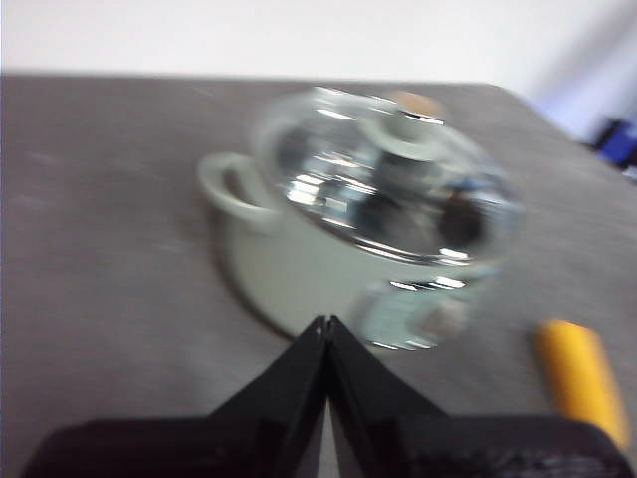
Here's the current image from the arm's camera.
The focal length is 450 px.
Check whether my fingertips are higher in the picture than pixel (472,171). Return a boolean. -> false
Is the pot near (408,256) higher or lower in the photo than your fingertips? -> higher
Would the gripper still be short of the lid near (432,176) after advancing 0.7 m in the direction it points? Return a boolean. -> false
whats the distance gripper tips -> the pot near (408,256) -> 0.182 m
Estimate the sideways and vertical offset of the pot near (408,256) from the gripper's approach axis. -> right by 0.056 m, then down by 0.046 m
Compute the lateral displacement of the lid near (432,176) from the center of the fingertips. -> right by 0.098 m
